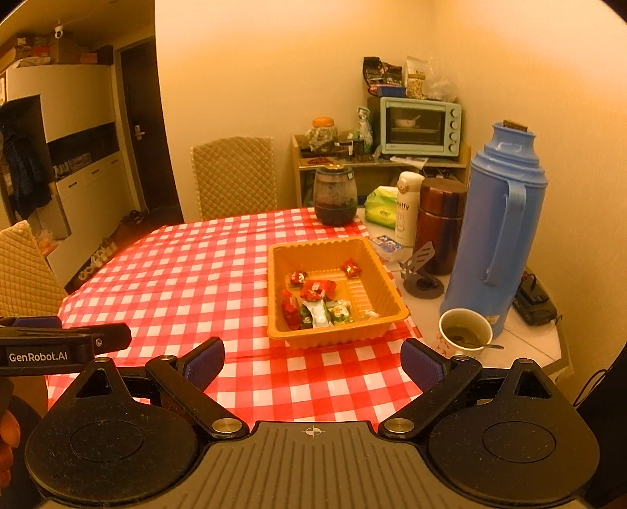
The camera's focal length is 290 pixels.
Prompt: Is the camera closer to the snack tray at (392, 295) than to pixel (274, 468)? Yes or no?
Response: no

Prompt: Roughly how far is pixel (152, 230) from pixel (171, 399) in the actual scene?
Response: About 3.193 metres, straight-line.

Prompt: please estimate depth for pixel (416, 159)
Response: Depth: 1.321 metres.

Prompt: Work out how far pixel (171, 399) is from the camera's viewpoint.
Response: Close to 0.067 metres.

Prompt: Find the distance between the snack tray at (392, 295) and pixel (115, 372).
Response: About 0.446 metres apart.

